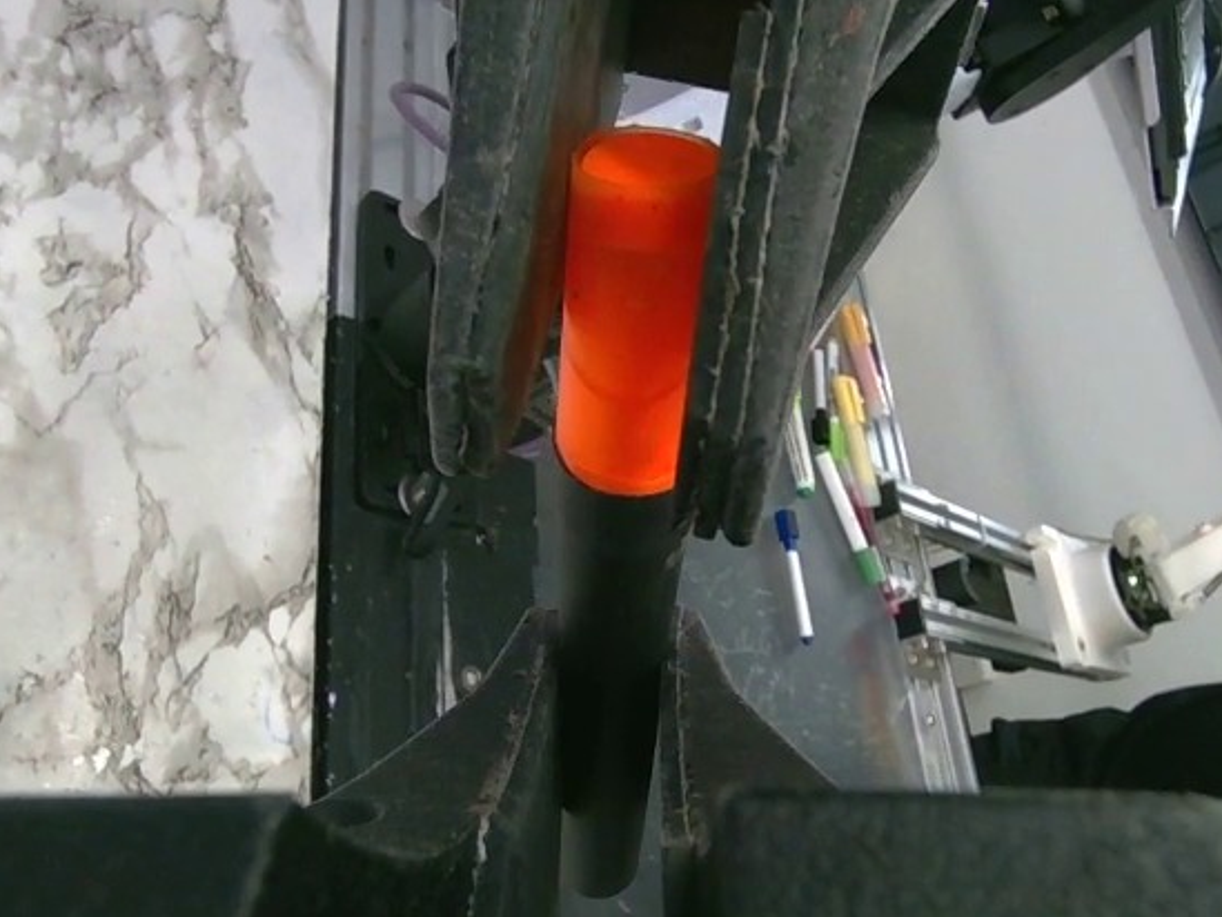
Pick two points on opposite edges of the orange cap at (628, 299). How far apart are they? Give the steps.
Actual size ≈ 3.7 cm
Edges: (605, 493), (649, 130)
Apparent size = √((649 − 605)² + (493 − 130)²) = 366 px
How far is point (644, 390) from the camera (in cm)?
9.7
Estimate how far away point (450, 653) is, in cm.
48.9
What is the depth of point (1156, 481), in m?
2.232
